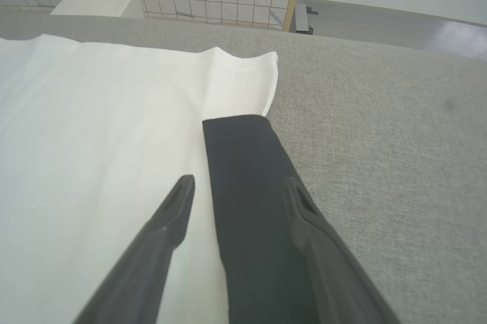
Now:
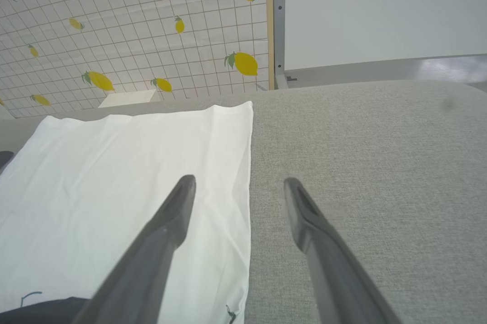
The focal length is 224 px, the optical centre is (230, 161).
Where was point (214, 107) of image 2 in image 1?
[216, 51]
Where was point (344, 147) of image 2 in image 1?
[410, 170]
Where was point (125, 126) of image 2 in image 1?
[67, 59]
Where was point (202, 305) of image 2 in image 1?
out of view
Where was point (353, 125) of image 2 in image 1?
[424, 130]
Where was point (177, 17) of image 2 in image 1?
out of view
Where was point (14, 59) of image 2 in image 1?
out of view
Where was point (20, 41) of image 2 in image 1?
out of view
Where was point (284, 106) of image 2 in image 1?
[325, 73]
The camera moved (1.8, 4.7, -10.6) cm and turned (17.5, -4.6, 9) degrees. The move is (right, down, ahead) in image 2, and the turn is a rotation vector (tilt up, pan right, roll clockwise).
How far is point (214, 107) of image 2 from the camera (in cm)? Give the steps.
Match in image 1: (216, 51)
Lens distortion: small
With the camera's turn undone = (216, 51) rotated by (-17.5, 4.6, -9) degrees = (224, 129)
Disparity in y = 129 - 107 = 22 px
Pixels from centre = 129 - 161 = -32 px
Depth = (focal length * move down - pixels from centre * move ahead) / disparity = (224 * 4.7 - (-32) * (-10.6)) / 22 = (1052.8 - 339.2) / 22 = 713.6 / 22 = 32.4 cm
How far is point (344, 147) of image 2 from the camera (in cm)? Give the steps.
Match in image 1: (410, 170)
Lens distortion: small
With the camera's turn undone = (410, 170) rotated by (-17.5, 4.6, -9) degrees = (455, 210)
Disparity in x = 455 - 344 = 111 px
Pixels from centre = 455 - 230 = 225 px
Depth = (focal length * move right - pixels from centre * move ahead) / disparity = (224 * 1.8 - 225 * (-10.6)) / 111 = (403.2 - (-2385)) / 111 = 2788.2 / 111 = 25.1 cm
